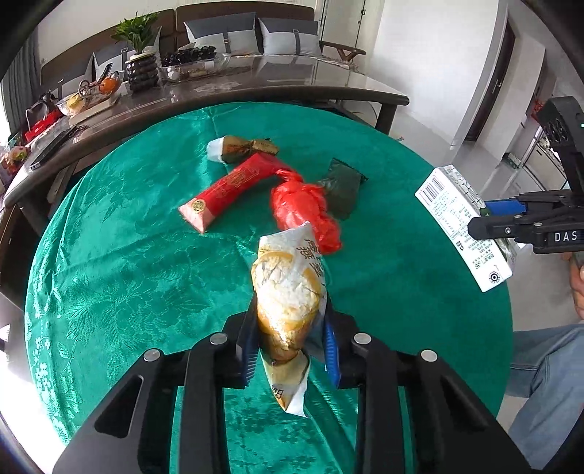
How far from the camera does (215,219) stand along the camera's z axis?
208 mm

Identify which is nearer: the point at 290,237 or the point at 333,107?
the point at 290,237

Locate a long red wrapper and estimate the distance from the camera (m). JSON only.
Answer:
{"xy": [233, 189], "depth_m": 0.205}

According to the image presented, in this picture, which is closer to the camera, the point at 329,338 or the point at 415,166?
the point at 329,338

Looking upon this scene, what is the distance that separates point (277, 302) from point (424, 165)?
39.6 centimetres

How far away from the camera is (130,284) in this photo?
16.0cm

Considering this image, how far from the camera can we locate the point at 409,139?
1535mm

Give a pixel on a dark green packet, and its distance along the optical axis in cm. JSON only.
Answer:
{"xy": [341, 187], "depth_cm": 24.3}

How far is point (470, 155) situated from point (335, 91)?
93.56 inches

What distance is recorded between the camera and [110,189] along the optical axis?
0.228 metres

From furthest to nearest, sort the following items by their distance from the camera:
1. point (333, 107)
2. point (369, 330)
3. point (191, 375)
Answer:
point (333, 107)
point (369, 330)
point (191, 375)

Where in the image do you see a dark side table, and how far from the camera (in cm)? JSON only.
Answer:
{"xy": [292, 83], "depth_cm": 46.4}

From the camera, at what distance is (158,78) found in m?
0.478

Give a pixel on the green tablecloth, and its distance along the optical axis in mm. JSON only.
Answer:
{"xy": [110, 255], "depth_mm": 172}

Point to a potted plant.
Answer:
[140,54]

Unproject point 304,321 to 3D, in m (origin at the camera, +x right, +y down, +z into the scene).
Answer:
(0.005, 0.032, 0.089)

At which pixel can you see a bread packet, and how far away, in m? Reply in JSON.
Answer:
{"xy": [288, 292], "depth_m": 0.094}

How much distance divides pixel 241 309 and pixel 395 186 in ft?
0.839

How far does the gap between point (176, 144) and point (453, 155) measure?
2.312m

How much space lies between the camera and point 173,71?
42.8 centimetres

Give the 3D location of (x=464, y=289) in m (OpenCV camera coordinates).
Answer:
(0.193, 0.049, 0.192)

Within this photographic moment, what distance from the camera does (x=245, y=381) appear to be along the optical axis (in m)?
0.067

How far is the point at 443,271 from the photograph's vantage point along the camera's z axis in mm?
204
